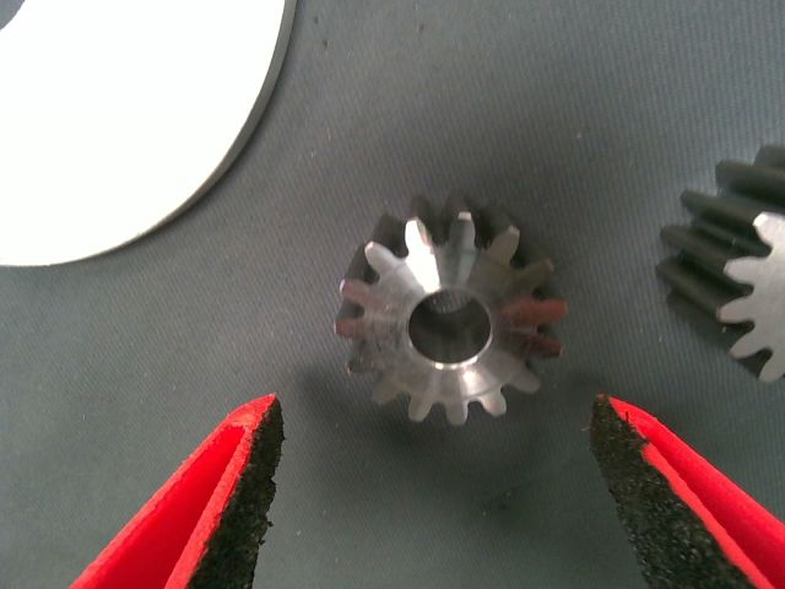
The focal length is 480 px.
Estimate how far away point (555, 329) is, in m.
0.109
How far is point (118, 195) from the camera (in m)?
0.098
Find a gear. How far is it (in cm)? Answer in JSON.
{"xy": [448, 319], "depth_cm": 10.4}
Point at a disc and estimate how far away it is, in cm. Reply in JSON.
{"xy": [131, 98], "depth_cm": 9.2}
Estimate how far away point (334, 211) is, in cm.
10.3
